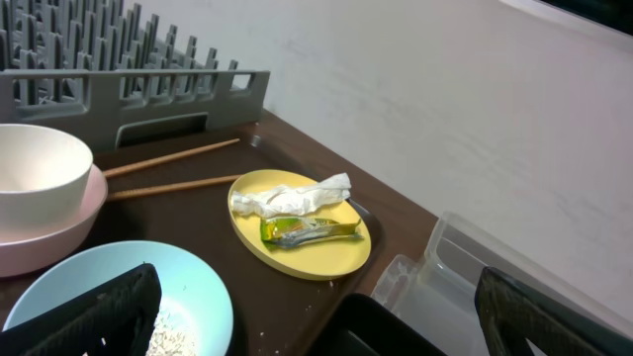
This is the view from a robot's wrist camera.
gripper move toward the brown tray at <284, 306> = 2.8 cm to the left, 16.2 cm down, 14.9 cm forward
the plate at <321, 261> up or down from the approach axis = down
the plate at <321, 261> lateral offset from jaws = 0.8 cm to the right
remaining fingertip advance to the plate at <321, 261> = 21.8 cm
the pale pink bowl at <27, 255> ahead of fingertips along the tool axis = 10.0 cm
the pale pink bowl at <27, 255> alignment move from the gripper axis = 19.4 cm to the left, 6.6 cm down
